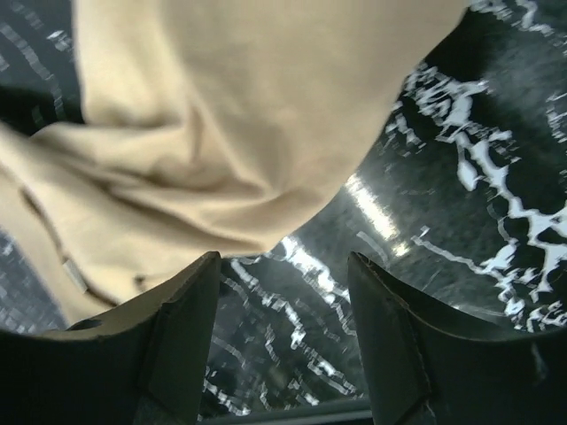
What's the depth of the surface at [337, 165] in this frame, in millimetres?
188 millimetres
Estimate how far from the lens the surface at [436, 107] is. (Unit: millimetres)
163 millimetres
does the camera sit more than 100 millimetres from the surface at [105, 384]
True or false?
false
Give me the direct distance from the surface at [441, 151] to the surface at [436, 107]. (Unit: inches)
0.9 inches
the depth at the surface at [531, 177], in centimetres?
16.3 centimetres
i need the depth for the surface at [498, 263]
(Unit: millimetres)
190 millimetres
